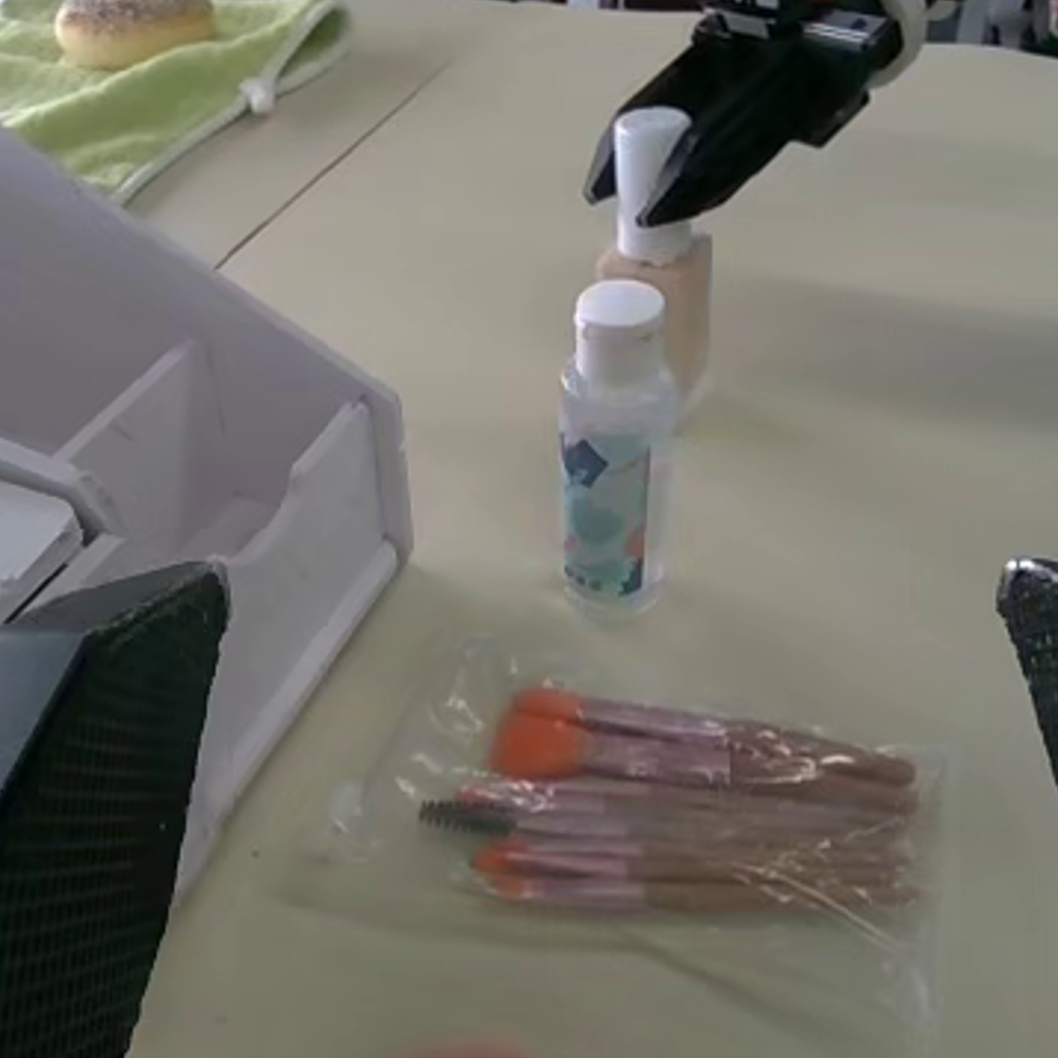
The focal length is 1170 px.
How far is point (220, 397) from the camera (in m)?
0.35
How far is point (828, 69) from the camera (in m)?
0.37
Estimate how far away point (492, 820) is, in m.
0.29
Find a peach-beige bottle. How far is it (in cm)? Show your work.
Position in the image: (672, 258)
Edge pixels: (601, 261), (710, 261)
Span in pixels = 710 - 601 = 109 px
True span ≈ 3.8 cm
Depth = focal length · true span / span in pixels = 1170 · 3.8 / 109 = 40.8 cm
